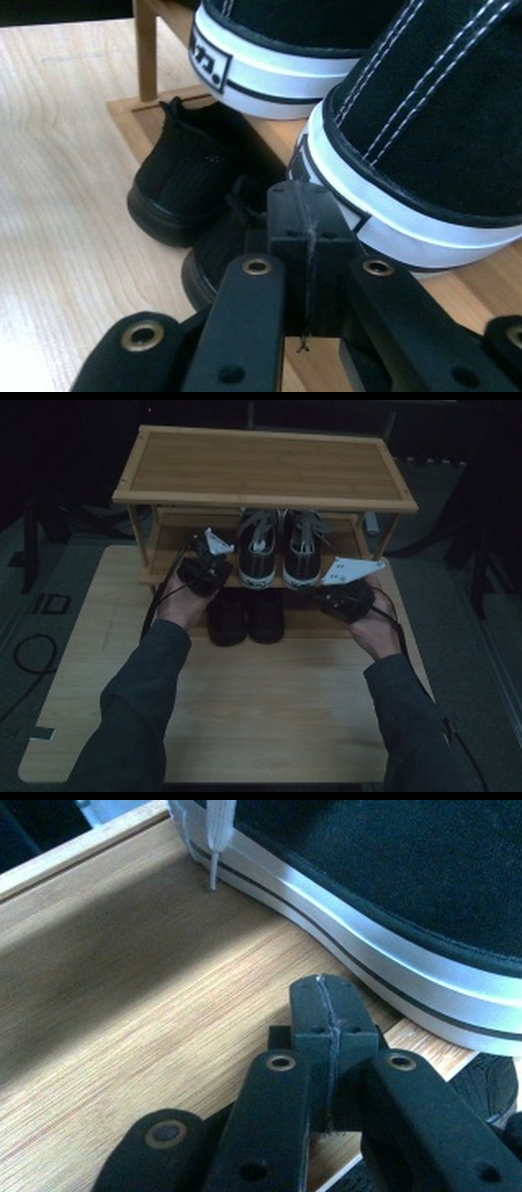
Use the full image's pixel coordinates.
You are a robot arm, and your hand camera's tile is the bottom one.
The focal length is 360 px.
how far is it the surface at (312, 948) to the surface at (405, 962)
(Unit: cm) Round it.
4 centimetres
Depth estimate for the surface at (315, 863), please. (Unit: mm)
121 millimetres
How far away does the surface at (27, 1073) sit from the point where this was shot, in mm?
130 millimetres
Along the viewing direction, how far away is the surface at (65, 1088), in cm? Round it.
12 centimetres
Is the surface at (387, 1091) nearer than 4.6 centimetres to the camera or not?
no
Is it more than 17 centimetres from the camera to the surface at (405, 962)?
no
